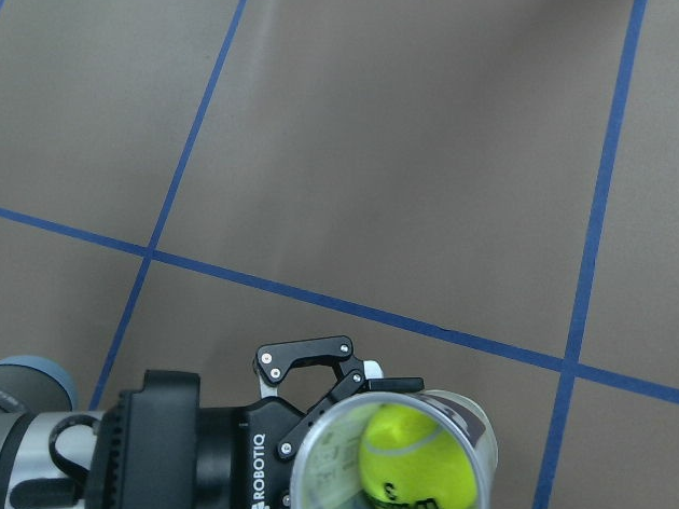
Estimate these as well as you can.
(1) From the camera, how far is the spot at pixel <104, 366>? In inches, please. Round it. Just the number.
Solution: 20
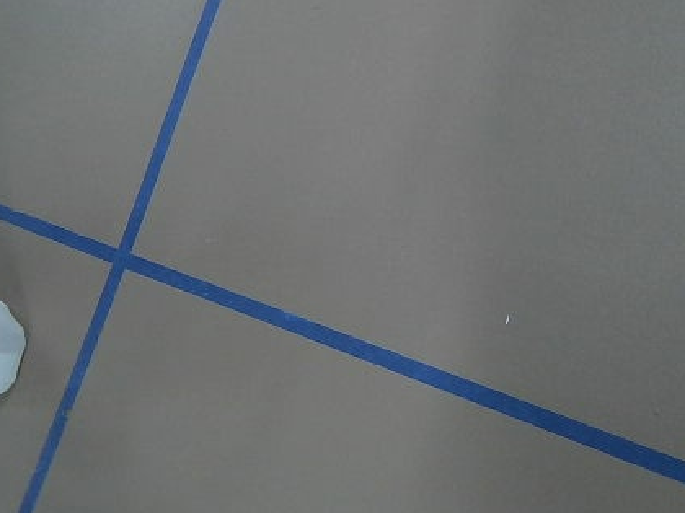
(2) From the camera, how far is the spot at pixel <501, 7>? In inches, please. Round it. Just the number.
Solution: 17
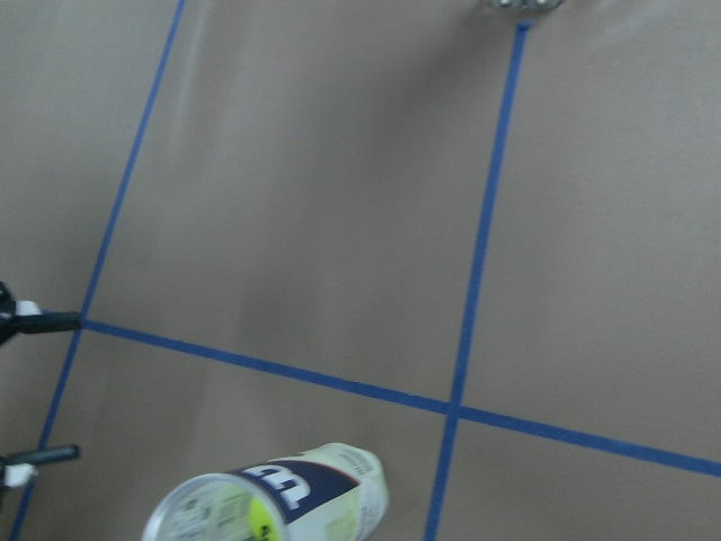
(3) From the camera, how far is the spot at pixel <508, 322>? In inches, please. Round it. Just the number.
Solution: 17
